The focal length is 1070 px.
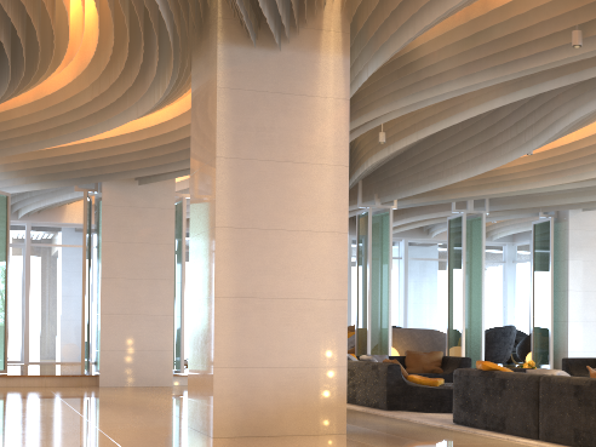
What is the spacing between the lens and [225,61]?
9.89 metres

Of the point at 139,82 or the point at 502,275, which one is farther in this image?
the point at 502,275

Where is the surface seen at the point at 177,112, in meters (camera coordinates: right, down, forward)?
(-1.63, -1.51, 15.19)

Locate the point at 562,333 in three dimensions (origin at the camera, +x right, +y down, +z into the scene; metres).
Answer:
(5.41, 2.24, 21.51)

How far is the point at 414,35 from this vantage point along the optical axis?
9.69m

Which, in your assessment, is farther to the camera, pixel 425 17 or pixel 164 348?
pixel 164 348

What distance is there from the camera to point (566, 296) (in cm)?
2147

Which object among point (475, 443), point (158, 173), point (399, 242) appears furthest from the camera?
point (399, 242)

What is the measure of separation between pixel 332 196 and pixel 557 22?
2578mm

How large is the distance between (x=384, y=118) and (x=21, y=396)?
683 centimetres

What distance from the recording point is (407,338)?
23.5m

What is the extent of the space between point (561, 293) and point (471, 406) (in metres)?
11.9

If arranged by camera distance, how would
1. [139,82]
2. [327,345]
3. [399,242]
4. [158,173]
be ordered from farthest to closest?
[399,242] → [158,173] → [139,82] → [327,345]

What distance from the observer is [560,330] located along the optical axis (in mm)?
21624

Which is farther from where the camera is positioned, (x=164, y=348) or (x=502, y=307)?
(x=502, y=307)

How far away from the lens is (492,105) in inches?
480

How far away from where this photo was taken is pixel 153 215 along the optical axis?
19.2 meters

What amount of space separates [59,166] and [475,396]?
1074cm

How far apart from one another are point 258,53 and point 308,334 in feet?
8.50

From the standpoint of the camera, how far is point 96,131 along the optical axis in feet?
47.5

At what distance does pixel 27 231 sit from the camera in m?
25.9

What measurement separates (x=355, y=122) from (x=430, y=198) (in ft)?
24.0

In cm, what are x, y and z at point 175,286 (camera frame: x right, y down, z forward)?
(-225, 117, 2009)
